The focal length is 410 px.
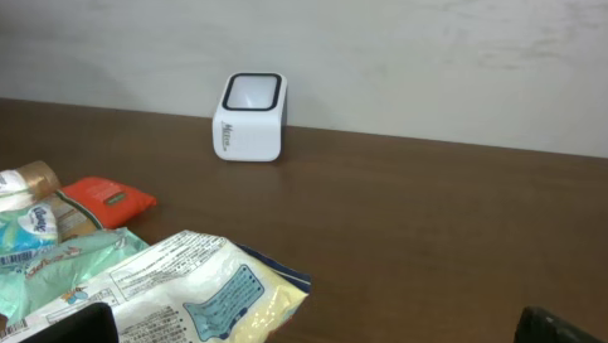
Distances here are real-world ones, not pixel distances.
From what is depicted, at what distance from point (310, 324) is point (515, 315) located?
0.162m

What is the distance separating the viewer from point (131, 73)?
70.9 cm

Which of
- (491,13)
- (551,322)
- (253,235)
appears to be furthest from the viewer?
(491,13)

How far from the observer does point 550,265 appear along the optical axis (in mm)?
365

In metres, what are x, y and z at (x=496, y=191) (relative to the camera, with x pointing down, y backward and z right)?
(0.023, -0.480, 0.230)

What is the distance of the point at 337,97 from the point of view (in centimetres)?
62.6

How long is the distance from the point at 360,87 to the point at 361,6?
0.112 m

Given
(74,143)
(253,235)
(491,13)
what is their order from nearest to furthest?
(253,235)
(491,13)
(74,143)

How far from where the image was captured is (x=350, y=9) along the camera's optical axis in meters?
0.563

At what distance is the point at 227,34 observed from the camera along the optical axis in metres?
0.630

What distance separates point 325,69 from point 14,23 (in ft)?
1.860

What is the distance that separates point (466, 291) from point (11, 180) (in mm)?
448

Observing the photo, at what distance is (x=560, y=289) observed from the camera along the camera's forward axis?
340mm

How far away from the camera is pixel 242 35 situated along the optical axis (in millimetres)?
623

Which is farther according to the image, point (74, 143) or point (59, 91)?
point (59, 91)

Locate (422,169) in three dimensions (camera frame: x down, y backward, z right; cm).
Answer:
(-0.2, -53.1, 15.5)

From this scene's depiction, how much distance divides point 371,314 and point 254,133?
0.960 feet

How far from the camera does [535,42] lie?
20.32 inches

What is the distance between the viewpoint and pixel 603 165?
536 mm

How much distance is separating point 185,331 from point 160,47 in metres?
0.533

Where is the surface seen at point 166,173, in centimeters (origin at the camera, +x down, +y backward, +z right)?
(0.3, -53.2, -17.7)

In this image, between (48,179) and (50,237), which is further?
(48,179)

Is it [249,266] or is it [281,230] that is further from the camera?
[281,230]
